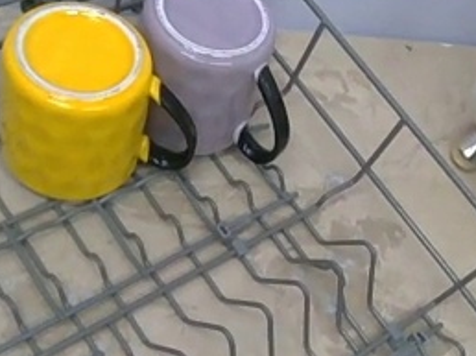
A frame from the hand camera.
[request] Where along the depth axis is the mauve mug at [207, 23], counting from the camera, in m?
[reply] 0.429 metres.
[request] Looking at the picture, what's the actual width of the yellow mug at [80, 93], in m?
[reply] 0.092 metres.
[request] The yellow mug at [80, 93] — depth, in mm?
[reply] 381 millimetres.
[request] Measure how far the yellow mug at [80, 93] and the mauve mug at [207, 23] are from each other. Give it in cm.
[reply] 9.8 centimetres.
